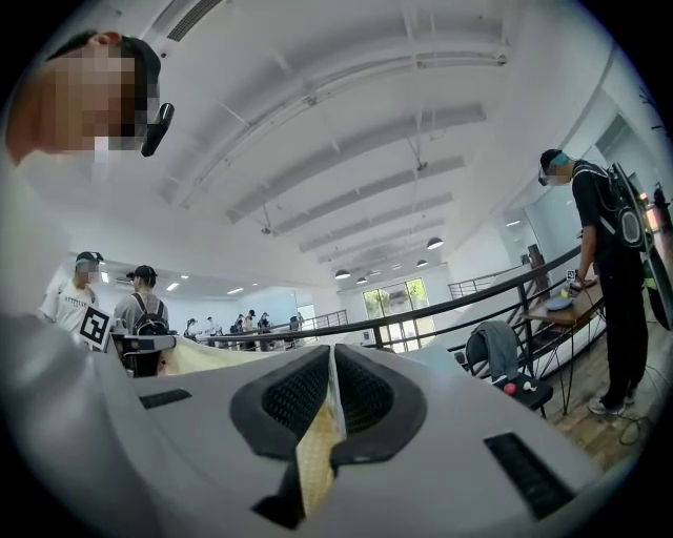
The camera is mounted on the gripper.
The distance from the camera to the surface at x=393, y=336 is 7656 mm.
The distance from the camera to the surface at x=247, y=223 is 3685 mm.
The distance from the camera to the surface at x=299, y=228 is 4793 mm.
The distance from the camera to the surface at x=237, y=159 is 1830 mm.
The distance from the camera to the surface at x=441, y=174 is 3289 mm.
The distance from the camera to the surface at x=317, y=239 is 5715 mm.
